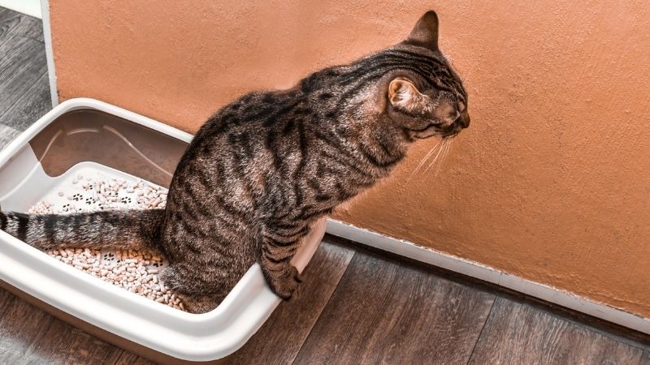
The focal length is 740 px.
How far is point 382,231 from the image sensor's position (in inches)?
72.5

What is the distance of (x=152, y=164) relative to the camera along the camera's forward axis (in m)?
1.93

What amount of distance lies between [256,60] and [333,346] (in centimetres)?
67

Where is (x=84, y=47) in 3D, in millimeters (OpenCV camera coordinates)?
(-604, -340, 1872)

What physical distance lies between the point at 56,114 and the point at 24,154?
0.12 metres

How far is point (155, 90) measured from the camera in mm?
1864

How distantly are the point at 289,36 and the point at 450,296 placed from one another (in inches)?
28.7

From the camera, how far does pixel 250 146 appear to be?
4.80 ft

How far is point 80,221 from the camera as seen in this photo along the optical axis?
1642mm

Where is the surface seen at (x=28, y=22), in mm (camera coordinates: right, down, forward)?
(-913, -493, 2289)

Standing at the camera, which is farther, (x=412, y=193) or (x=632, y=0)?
(x=412, y=193)

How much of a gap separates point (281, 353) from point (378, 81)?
0.68 m

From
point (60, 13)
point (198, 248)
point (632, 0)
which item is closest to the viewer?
point (632, 0)

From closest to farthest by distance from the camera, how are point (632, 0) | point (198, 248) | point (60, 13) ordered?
1. point (632, 0)
2. point (198, 248)
3. point (60, 13)

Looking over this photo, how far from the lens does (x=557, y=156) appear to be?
153 centimetres

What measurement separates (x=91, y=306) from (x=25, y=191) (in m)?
0.48

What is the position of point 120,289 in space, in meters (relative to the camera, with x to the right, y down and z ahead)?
(-0.40, 0.21, 1.46)

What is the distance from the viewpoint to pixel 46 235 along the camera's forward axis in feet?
5.35

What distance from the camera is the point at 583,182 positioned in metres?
1.55

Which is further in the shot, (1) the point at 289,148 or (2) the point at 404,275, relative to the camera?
(2) the point at 404,275

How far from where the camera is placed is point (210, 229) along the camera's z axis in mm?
1520

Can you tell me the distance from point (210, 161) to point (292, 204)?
0.64 feet
